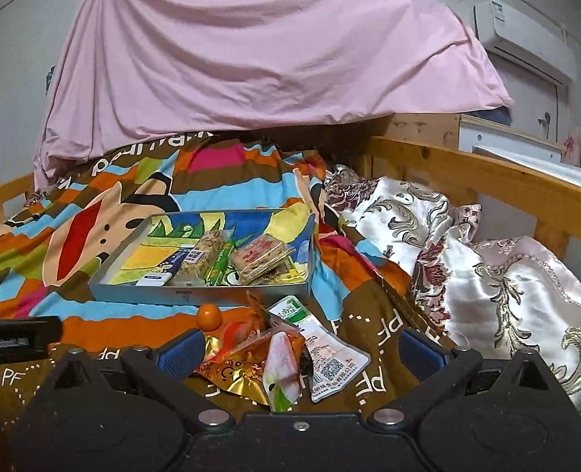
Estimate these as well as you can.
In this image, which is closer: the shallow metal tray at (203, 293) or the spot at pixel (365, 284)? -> the spot at pixel (365, 284)
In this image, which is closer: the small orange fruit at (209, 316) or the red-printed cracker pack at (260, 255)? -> the small orange fruit
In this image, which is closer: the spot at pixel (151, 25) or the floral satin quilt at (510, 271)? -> the floral satin quilt at (510, 271)
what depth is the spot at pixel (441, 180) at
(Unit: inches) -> The camera is 19.1 inches from the spot at pixel (441, 180).
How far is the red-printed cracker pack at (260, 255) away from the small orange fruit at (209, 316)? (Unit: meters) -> 0.108 meters or so.
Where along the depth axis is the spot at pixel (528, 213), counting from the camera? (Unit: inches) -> I'd say 11.3 inches.
